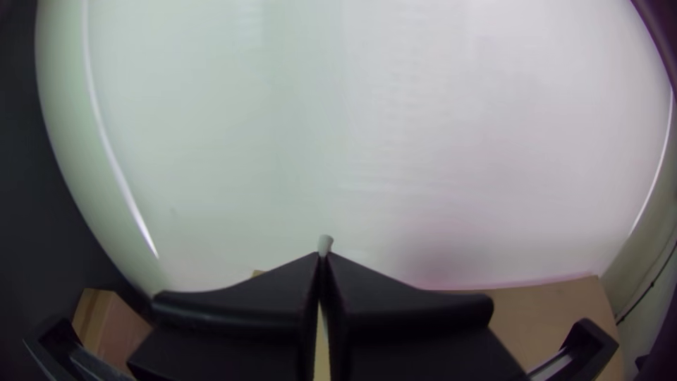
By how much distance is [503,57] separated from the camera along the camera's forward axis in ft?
0.79

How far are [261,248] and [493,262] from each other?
549 mm

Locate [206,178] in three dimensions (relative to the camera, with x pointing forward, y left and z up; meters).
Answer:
(0.447, 0.232, 0.030)

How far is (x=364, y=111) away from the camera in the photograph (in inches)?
13.16

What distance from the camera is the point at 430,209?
1.338 ft

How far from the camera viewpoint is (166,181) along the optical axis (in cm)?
47.1

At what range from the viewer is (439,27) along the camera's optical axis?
0.24 metres

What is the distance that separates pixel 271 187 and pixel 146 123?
1.015 feet

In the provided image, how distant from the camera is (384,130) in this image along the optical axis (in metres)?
0.34

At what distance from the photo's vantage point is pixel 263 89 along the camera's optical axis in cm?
33.6

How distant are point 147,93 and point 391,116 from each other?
45.3cm

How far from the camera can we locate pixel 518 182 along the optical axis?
0.34 meters

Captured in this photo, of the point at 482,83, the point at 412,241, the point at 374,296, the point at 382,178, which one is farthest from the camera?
the point at 412,241

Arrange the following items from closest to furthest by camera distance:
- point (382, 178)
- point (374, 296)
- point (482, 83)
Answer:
point (374, 296) < point (482, 83) < point (382, 178)

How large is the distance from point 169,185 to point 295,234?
310mm

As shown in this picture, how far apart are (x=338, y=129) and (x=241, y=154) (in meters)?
0.17

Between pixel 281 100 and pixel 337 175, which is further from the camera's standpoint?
pixel 337 175

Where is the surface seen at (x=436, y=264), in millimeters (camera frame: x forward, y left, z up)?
(483, -250, -159)

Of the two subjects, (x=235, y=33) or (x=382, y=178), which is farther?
(x=382, y=178)

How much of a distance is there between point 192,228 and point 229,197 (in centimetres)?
17.9

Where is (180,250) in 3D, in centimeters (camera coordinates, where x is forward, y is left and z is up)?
(61.5, 41.7, -16.9)

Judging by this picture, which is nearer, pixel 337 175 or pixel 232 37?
pixel 232 37

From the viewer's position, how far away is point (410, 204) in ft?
1.34
